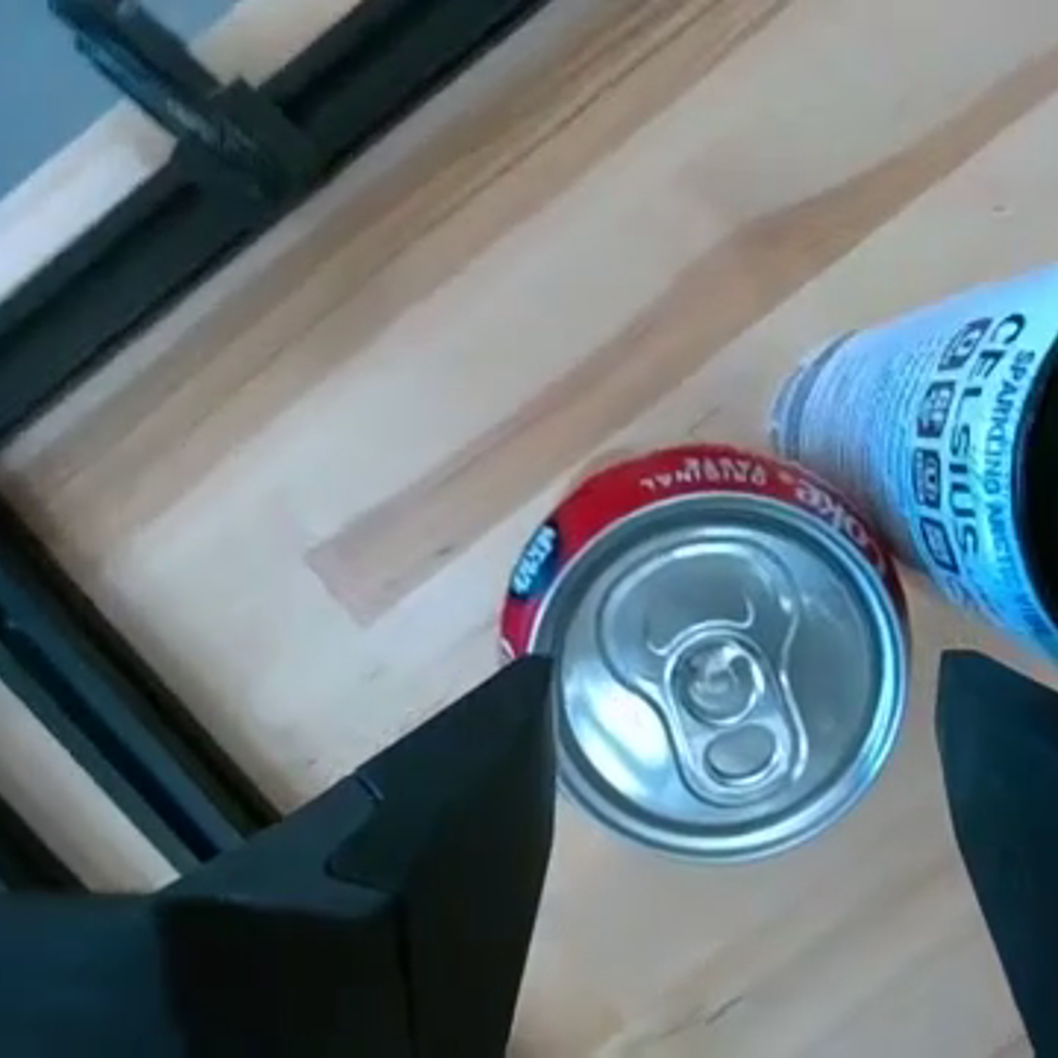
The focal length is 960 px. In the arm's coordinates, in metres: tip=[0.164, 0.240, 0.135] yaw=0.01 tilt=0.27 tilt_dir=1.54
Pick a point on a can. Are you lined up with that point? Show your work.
Can: at (706, 601)
Spot straight below the gripper: (735, 661)
Error right in the picture ≈ -0.004 m
Error up in the picture ≈ 0.008 m
Picture right, in the arm's axes = (cos(yaw), sin(yaw)) = (cos(0.01), sin(0.01)) = (1.000, 0.010)
Picture up, in the arm's axes = (-sin(yaw), cos(yaw)) = (-0.010, 1.000)
Move = error right * picture right + error up * picture up = -0.004 * (1.000, 0.010) + 0.008 * (-0.010, 1.000) = (-0.004, 0.008) m
Goal = tip + move = (0.164, 0.240) + (-0.004, 0.008) = (0.160, 0.248) m
Length of the move = sqrt((-0.004)^2 + 0.008^2) = 0.009 m
Lined up (within 0.02 m)? 0.009 < 0.02, so yes
